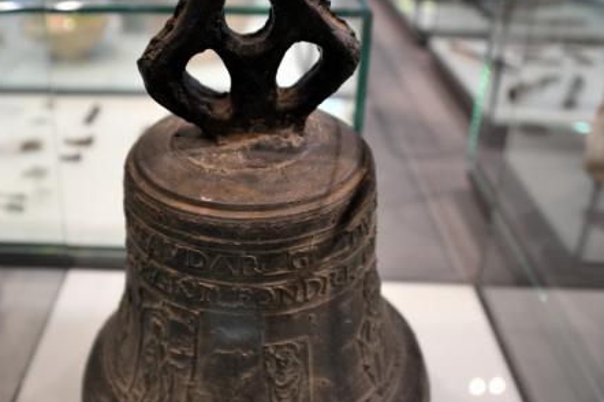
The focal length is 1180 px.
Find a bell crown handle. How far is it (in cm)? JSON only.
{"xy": [249, 49], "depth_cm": 67.6}
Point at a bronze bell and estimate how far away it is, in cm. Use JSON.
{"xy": [254, 278], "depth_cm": 67.7}
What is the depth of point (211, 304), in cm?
69.3
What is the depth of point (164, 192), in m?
0.68
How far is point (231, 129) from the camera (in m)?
0.71
